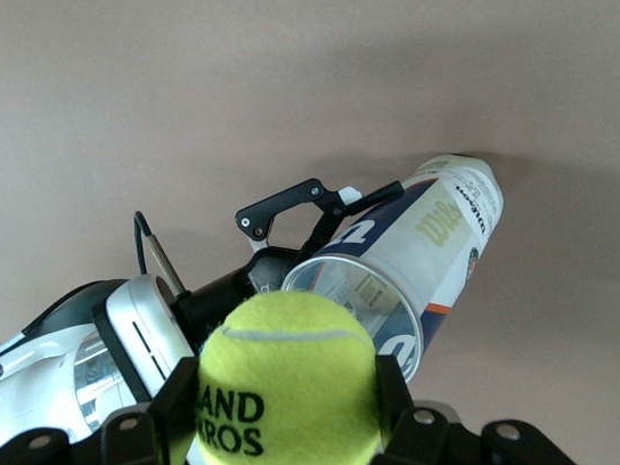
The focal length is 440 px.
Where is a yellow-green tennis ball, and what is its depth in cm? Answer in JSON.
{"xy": [287, 404], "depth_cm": 12.0}
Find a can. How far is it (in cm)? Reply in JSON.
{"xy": [399, 267], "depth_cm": 20.3}
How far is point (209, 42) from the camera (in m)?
0.452
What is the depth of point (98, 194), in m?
0.665
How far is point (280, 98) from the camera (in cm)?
43.2
